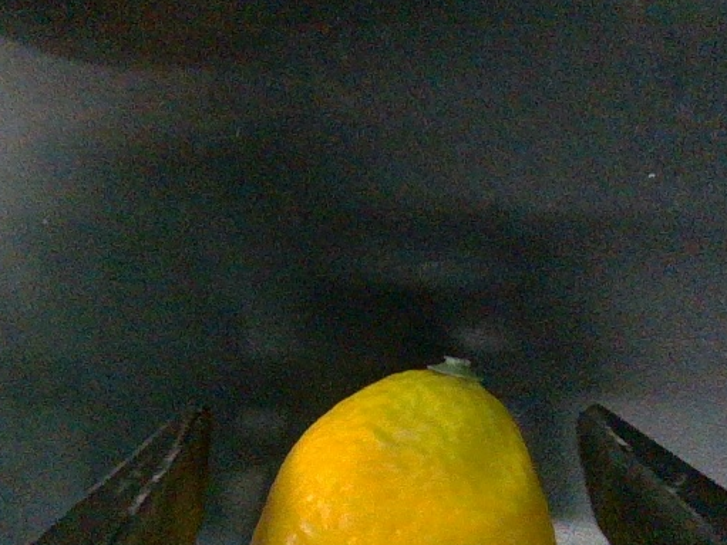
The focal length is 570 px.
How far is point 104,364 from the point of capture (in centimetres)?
11.8

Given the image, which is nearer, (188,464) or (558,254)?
(188,464)

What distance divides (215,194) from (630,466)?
0.092 metres

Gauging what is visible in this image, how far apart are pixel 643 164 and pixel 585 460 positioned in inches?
2.66

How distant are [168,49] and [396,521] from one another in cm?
10.6

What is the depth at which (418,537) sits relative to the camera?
0.072 m

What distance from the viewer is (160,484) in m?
0.074

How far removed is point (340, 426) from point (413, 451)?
12 mm

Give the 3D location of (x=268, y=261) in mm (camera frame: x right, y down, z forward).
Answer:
(-20, -2, 120)

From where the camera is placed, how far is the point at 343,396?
118mm

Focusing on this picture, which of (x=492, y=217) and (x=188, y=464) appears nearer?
(x=188, y=464)

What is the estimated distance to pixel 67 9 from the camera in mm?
123

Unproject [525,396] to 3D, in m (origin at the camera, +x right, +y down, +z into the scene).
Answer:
(0.034, 0.026, 0.120)

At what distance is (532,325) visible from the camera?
0.121 meters

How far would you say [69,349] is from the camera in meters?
0.118

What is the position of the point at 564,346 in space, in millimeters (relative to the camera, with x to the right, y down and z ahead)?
(43, 16, 121)

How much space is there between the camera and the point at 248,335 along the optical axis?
11.8 centimetres

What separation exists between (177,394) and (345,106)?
7.1 cm

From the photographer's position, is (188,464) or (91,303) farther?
(91,303)

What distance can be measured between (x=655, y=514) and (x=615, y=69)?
0.305 feet

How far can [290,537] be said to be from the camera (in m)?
0.076
